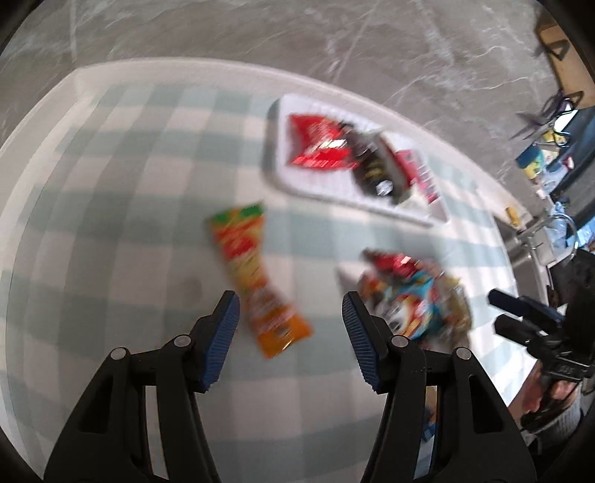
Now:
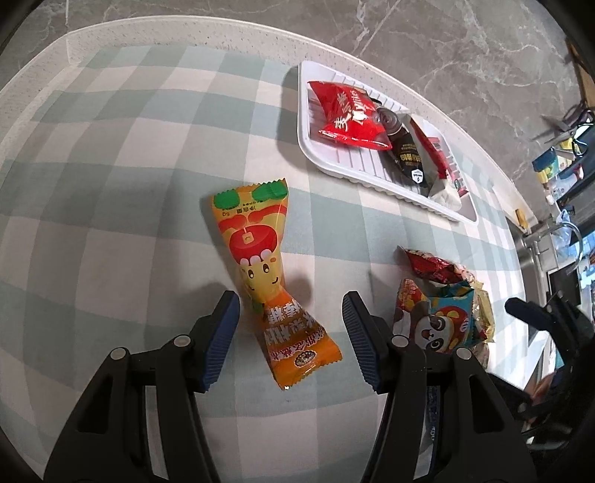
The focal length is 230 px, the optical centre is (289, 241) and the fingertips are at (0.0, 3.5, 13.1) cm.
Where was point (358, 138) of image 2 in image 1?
[326, 163]
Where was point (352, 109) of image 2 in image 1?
[321, 138]
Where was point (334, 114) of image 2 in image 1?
[306, 144]
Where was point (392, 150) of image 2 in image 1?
[360, 169]
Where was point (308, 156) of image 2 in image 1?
[284, 181]
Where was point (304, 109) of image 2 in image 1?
[282, 141]
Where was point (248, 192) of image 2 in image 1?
[237, 210]
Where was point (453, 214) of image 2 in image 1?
[419, 217]
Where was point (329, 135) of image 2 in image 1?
[301, 163]
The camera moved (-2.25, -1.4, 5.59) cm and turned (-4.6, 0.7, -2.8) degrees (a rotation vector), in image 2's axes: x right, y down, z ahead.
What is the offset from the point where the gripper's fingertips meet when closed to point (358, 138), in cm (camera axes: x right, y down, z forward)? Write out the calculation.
Same point in image 1: (326, 163)
Lens distortion: too large to triangulate
Depth by eye: about 21.6 cm
Right of the camera: about 7.2 cm
Down from the camera: about -10.8 cm
From the fingertips = (right, down, depth) - fingertips = (7.2, -10.8, 21.6) - (0.0, 3.5, 13.1) = (7.2, -14.3, 8.5) cm
Would closing now pinch that exact spot? no
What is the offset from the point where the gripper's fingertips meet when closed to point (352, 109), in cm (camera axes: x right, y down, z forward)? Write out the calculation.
Same point in image 1: (321, 138)
Lens distortion: too large to triangulate
Depth by eye: about 20.5 cm
Right of the camera: about 6.6 cm
Down from the camera: about -13.9 cm
From the fingertips = (right, down, depth) - fingertips = (6.6, -13.9, 20.5) - (0.0, 3.5, 13.1) = (6.6, -17.4, 7.4) cm
Would closing now pinch that exact spot? no
